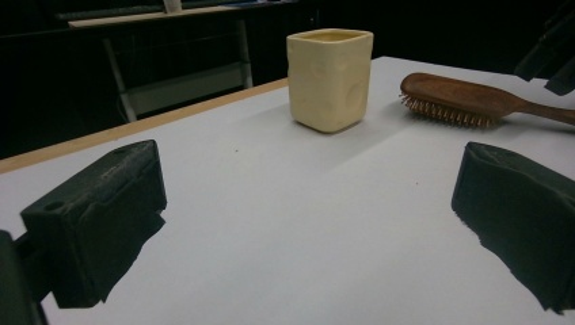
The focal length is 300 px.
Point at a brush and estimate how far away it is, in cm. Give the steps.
Location: (464, 103)
Endpoints: (483, 125), (491, 87)
Size in pixels = sqrt((491 - 483)**2 + (125 - 87)**2) = 39 px
True size ~ 4.8 cm
Depth = focal length * true size / size in pixels = 300 * 4.8 / 39 = 36.9 cm
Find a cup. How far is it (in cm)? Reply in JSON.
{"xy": [330, 50], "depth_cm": 31.0}
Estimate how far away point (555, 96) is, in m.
0.427
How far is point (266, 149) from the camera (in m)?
0.347
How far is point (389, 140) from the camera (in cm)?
35.1
